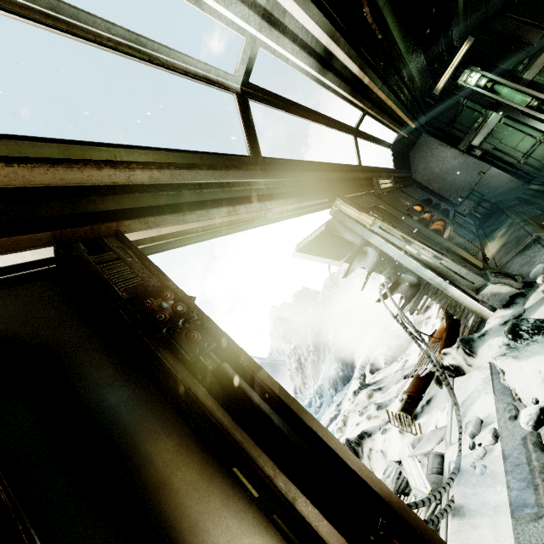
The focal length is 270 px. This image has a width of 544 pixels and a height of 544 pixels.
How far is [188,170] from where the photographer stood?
6.76 ft

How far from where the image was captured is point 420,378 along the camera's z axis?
14.4 feet

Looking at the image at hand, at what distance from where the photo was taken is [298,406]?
3.52 feet

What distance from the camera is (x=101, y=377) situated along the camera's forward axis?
1050mm

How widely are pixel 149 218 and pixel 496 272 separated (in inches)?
169

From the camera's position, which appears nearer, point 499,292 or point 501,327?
point 501,327

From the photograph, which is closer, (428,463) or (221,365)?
(221,365)

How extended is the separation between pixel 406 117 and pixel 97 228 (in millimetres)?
8743

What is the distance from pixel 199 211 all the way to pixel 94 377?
1.39m

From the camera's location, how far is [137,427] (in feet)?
3.19

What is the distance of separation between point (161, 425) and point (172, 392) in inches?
4.6

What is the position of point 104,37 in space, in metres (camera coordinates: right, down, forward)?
(-1.01, -1.42, 1.65)

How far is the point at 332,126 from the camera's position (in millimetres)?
4543

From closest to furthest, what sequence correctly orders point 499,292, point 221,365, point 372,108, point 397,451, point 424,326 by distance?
point 221,365, point 499,292, point 397,451, point 372,108, point 424,326

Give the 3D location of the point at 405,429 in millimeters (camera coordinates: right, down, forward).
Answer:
(1996, 2350, 4055)

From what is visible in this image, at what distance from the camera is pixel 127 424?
0.97 metres

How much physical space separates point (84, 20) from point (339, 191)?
3.69m

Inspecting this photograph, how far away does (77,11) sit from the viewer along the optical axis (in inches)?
59.2

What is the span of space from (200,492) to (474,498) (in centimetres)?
220

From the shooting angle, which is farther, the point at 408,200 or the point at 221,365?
the point at 408,200

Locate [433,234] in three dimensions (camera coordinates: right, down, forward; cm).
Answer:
(303, -71, 508)

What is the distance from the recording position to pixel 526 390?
2.20 m

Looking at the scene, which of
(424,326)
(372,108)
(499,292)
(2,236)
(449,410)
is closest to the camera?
(2,236)
